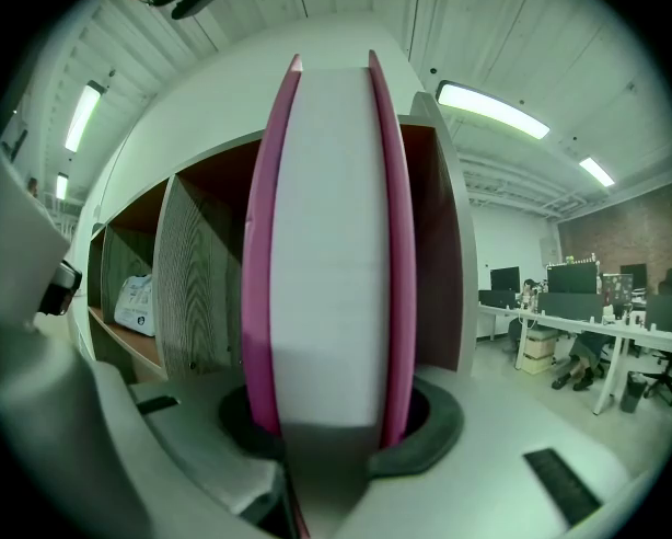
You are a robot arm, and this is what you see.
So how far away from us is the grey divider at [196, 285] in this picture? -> 158 mm
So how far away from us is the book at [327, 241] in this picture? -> 54 mm
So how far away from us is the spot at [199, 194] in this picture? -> 153 mm
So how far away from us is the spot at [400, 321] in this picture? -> 49 mm
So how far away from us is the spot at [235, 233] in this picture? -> 227 mm
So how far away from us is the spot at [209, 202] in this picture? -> 171 mm
